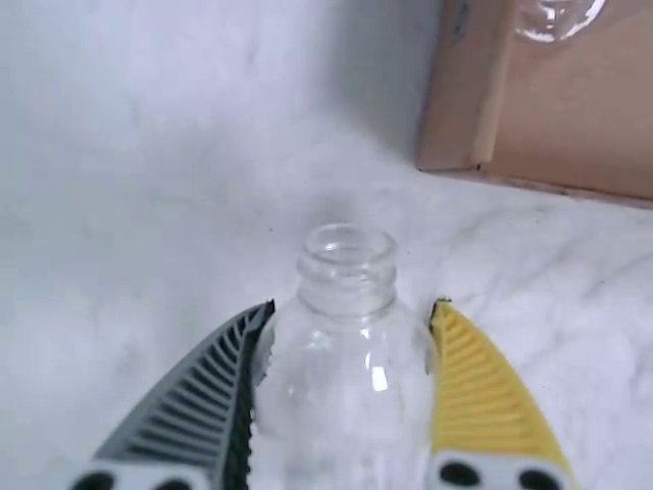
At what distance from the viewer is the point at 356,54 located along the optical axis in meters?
0.149

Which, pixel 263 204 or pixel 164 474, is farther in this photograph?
pixel 263 204

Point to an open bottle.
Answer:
[345,260]

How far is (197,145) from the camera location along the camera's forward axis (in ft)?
0.494

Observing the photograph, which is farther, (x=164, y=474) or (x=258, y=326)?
(x=258, y=326)

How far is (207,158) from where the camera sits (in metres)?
0.151

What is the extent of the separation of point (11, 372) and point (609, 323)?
208 mm

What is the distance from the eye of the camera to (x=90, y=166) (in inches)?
5.93

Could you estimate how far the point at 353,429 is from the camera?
0.106 metres

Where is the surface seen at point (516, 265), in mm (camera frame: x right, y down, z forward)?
(64, 7, 158)

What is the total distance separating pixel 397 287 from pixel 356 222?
0.027m

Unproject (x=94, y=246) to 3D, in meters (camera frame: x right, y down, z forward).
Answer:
(-0.078, 0.000, 0.154)

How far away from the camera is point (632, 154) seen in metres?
0.154

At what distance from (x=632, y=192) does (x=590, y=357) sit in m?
0.059

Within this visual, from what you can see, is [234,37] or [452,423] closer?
[452,423]

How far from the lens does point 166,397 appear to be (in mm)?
92

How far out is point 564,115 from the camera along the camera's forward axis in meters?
0.152

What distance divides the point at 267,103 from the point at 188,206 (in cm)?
4.3
